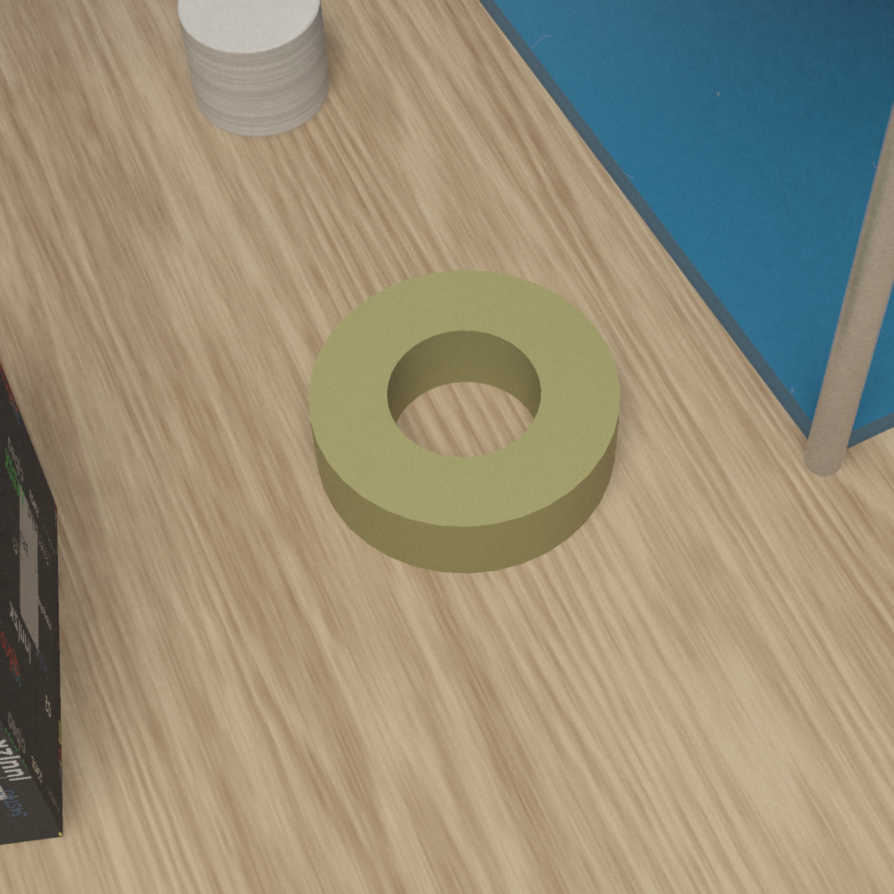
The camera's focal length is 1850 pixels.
[request] Checking: how far is the point at (38, 468) from the cylinder near (256, 63)?
[A] 6.4cm
[B] 3.6cm
[C] 2.0cm
[D] 11.4cm
[reply] D
[request] Give the depth of the cylinder near (256, 63) relative to the camera.
[A] 42.8cm
[B] 72.0cm
[reply] A
[request] Could you work out the distance between the point at (217, 18) and the point at (850, 199)?
[A] 15.2cm
[B] 40.1cm
[C] 9.4cm
[D] 24.7cm
[reply] A
[request] Range to the point at (217, 18)?
[A] 43.1cm
[B] 69.0cm
[reply] A
[request] Pick the farther one: the point at (537, 46) or the point at (38, 468).
[A] the point at (537, 46)
[B] the point at (38, 468)
[reply] A
[request] How far is the point at (793, 281) from me, looking through this camera?
[A] 41.2cm
[B] 74.8cm
[reply] A
[request] The point at (850, 199) is how far from the camera?
[A] 81.7cm
[B] 22.1cm
[C] 11.5cm
[D] 42.5cm
[reply] D
[request] What's the 3D distance the point at (537, 46) to the point at (793, 281)?
[A] 5.3cm
[B] 9.2cm
[C] 27.4cm
[D] 15.9cm
[reply] B
